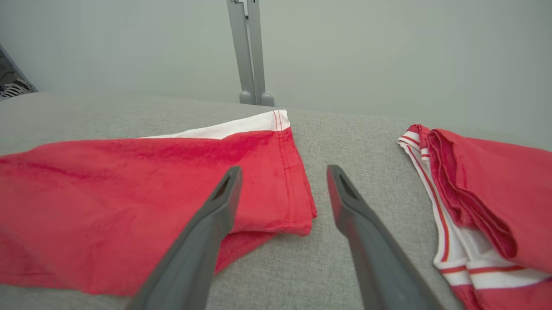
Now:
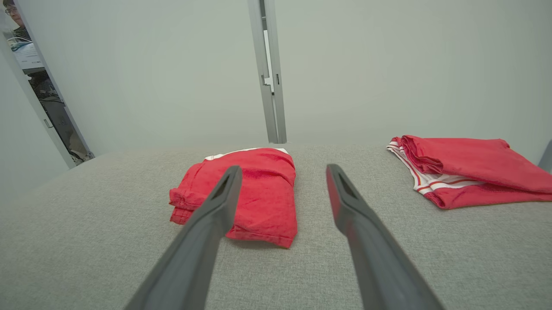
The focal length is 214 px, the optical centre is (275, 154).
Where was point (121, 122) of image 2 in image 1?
[54, 46]
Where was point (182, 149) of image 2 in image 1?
[90, 102]
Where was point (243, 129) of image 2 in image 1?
[207, 67]
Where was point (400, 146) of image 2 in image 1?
[423, 147]
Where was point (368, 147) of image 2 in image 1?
[366, 135]
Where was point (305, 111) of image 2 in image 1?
[291, 50]
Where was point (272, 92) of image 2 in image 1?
[246, 15]
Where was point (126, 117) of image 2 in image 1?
[56, 39]
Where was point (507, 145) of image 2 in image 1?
out of view
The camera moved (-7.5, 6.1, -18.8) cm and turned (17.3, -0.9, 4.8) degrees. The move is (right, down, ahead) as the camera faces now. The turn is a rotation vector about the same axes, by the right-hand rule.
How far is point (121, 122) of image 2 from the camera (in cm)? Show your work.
Same point in image 1: (54, 46)
Lens distortion: too large to triangulate
Depth by eye ≈ 98.4 cm
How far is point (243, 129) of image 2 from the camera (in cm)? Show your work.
Same point in image 1: (207, 67)
Lens distortion: small
Without the rotation = (207, 67) rotated by (-17.3, 0.9, -4.8) degrees = (211, 141)
Shift in x = 211 − 243 = -32 px
Pixels from centre = 211 − 275 = -64 px
Depth = (focal length × move right − pixels from centre × move ahead) / shift = (214 × (-7.5) − (-64) × (-18.8)) / (-32) = (-1605 − 1203.2) / (-32) = -2808.2 / (-32) = 87.8 cm
